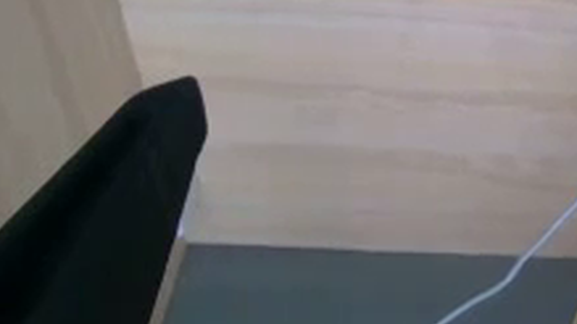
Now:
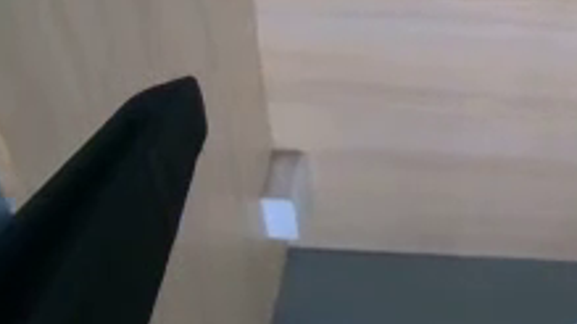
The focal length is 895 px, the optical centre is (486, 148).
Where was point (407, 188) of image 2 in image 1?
[294, 182]
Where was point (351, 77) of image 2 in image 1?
[223, 70]
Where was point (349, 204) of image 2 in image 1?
[239, 198]
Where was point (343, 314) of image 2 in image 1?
[235, 309]
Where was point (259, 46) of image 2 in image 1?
[126, 39]
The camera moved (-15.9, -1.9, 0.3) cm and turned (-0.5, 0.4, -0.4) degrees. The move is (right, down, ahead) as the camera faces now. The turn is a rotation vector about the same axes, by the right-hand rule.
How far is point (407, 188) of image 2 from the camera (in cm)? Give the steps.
In image 1: (294, 182)
Lens distortion: small
Corrected for the turn = (294, 182) rotated by (0.5, -0.4, 0.4) degrees = (287, 173)
Disparity in x = 287 - 407 = -120 px
Pixels from centre = 287 - 486 = -199 px
Depth = (focal length * move right - pixels from centre * move ahead) / disparity = (895 * (-15.9) - (-199) * 0.3) / (-120) = (-14230.5 - (-59.7)) / (-120) = -14170.8 / (-120) = 118.1 cm
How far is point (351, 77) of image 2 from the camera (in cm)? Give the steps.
In image 1: (223, 70)
Lens distortion: small
Corrected for the turn = (223, 70) rotated by (0.5, -0.4, 0.4) degrees = (217, 60)
Disparity in x = 217 - 351 = -134 px
Pixels from centre = 217 - 486 = -269 px
Depth = (focal length * move right - pixels from centre * move ahead) / disparity = (895 * (-15.9) - (-269) * 0.3) / (-134) = (-14230.5 - (-80.7)) / (-134) = -14149.8 / (-134) = 105.6 cm
